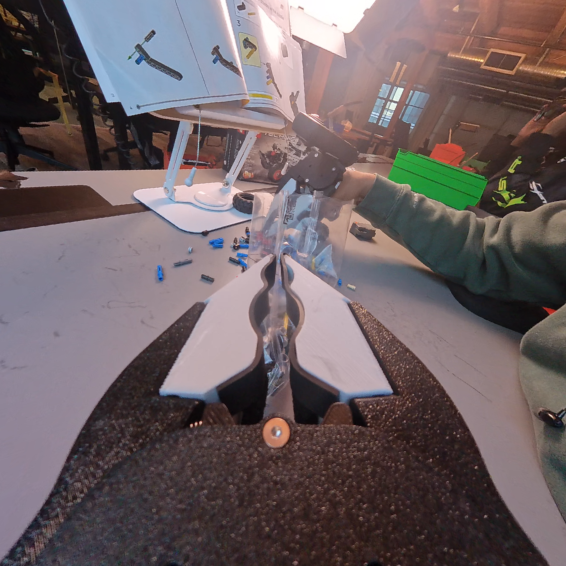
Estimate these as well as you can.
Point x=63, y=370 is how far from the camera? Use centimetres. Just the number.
17.5
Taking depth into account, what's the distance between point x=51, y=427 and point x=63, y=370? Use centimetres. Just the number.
4.0
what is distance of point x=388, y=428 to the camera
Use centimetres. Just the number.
5.7
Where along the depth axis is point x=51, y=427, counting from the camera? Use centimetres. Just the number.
14.8
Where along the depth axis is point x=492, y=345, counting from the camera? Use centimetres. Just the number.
33.8
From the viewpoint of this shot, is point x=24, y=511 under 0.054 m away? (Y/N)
N.
